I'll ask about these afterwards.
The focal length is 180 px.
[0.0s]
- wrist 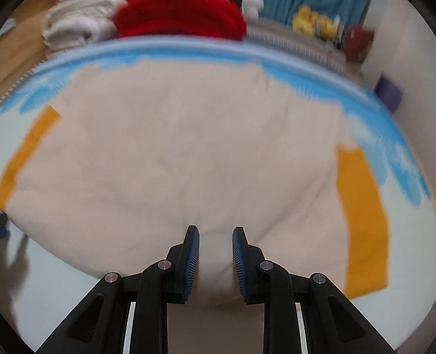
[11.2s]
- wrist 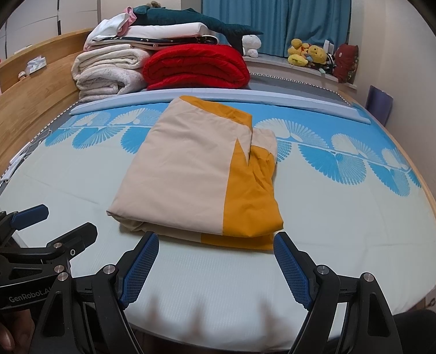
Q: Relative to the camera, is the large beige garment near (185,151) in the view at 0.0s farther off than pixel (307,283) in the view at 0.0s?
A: Yes
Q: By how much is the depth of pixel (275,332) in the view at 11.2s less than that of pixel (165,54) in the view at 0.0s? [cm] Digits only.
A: 30.4
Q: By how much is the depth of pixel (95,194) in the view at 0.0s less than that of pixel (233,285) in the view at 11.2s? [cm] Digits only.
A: 9.4
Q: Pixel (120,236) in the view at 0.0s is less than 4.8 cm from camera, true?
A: No
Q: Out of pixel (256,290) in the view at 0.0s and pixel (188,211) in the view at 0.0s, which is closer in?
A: pixel (256,290) in the view at 0.0s
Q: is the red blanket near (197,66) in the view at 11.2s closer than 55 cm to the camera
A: No
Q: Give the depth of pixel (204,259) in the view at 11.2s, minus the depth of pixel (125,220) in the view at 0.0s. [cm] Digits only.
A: 13.3
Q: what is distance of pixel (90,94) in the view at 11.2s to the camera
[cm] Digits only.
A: 86.4
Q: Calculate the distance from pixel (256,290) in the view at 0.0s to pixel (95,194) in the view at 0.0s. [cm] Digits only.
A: 14.9
